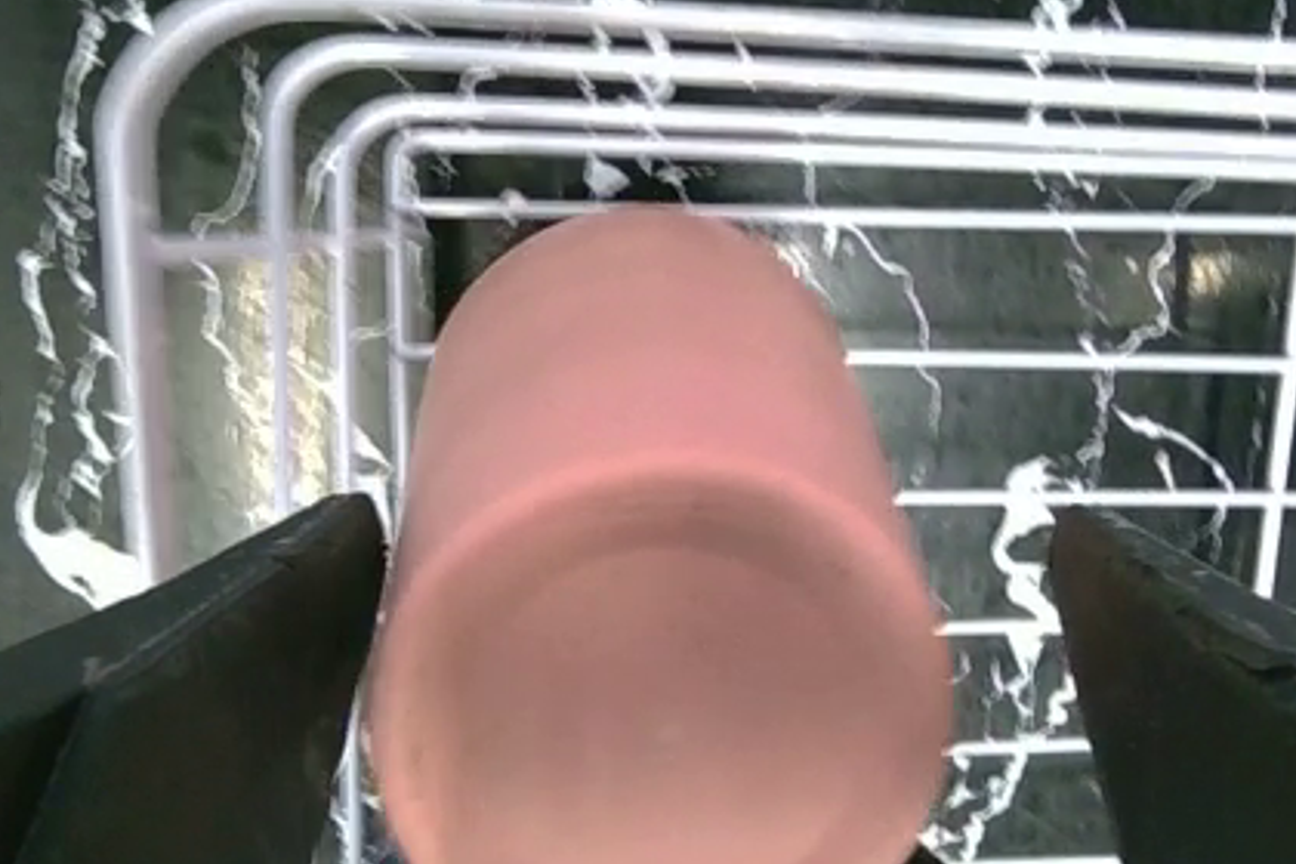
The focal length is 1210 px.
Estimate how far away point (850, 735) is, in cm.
12.1
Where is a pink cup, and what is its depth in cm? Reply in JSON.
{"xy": [658, 695], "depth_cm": 11.8}
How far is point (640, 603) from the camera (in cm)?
11.6
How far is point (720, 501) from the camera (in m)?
0.114
